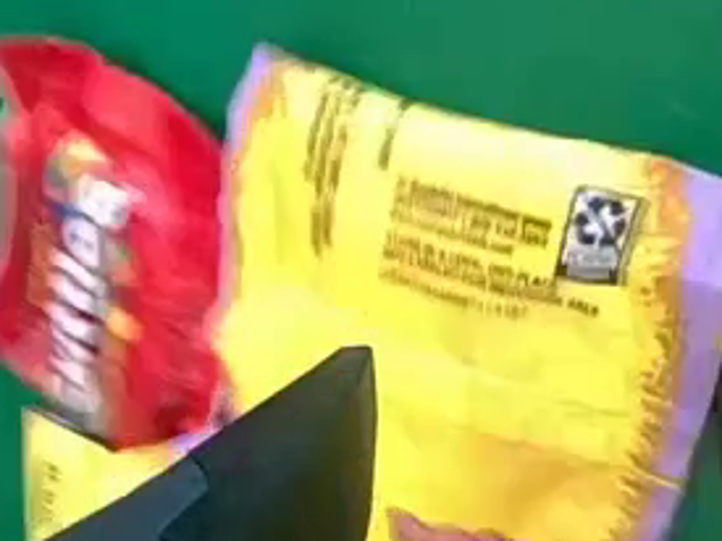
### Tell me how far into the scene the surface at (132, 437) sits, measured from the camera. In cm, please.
Around 17.2 cm.

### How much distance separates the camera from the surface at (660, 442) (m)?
Around 0.106 m.

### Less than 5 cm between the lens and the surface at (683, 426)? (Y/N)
N.

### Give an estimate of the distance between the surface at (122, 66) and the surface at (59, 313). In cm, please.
Around 5.1 cm.

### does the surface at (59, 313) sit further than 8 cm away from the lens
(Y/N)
Y.

